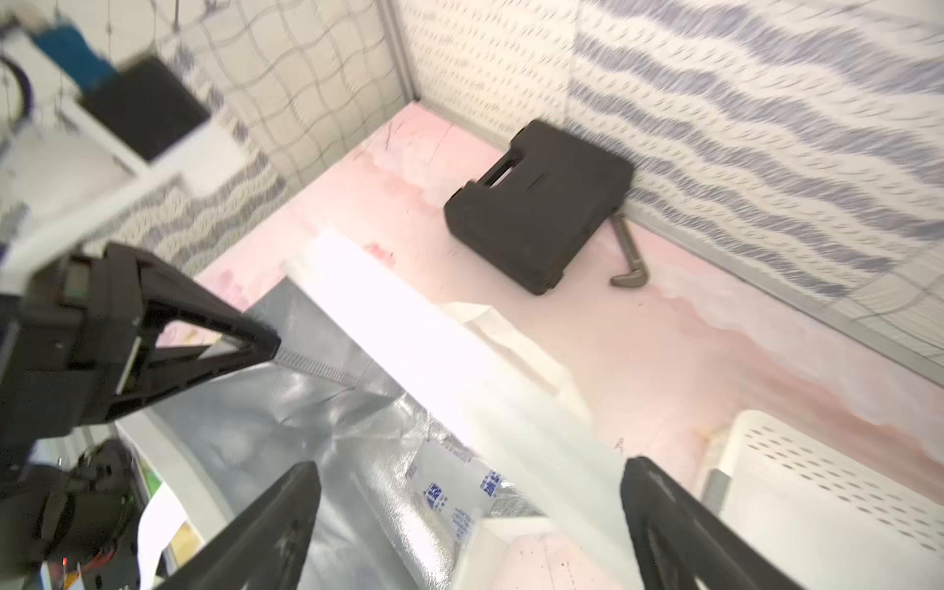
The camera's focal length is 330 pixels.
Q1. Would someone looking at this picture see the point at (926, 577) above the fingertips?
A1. No.

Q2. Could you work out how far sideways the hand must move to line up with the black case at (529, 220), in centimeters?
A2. Maybe 8.1 centimeters to the right.

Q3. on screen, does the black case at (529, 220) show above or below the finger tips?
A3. In the photo, the black case at (529, 220) is above the finger tips.

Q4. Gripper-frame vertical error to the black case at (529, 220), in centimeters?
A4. Shift 3.7 centimeters down.

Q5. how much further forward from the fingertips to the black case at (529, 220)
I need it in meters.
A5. 0.385 meters from the fingertips.

